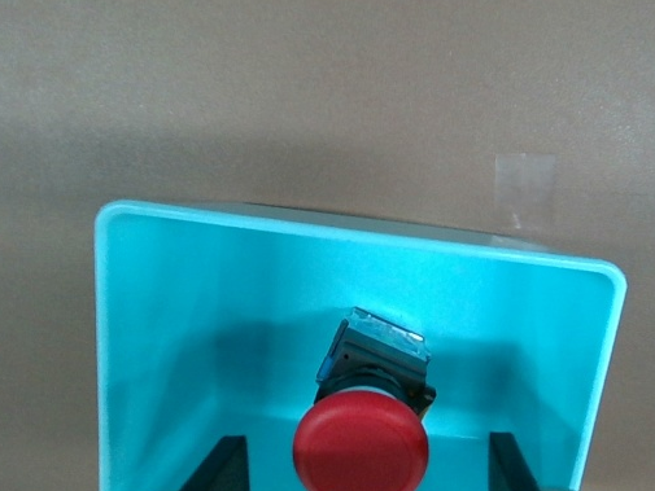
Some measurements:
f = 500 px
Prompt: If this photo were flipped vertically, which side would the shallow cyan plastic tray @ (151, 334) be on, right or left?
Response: left

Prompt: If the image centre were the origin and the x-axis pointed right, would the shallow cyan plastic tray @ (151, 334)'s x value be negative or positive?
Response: negative

